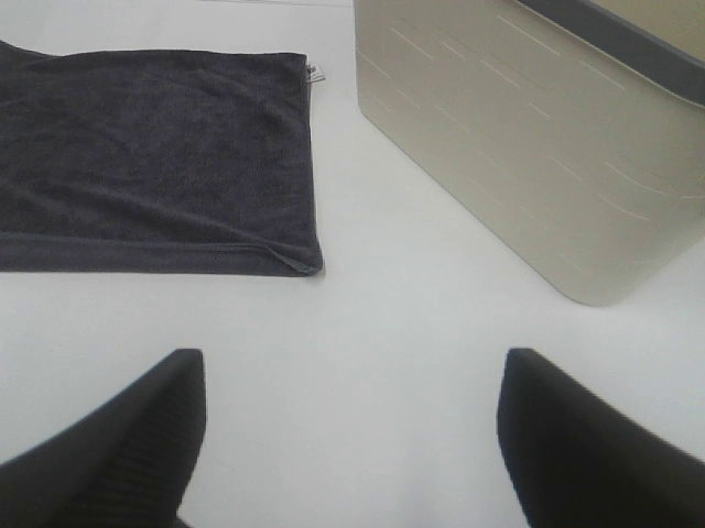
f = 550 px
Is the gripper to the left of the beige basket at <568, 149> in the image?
Yes

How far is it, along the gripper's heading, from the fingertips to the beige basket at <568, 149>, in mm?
231

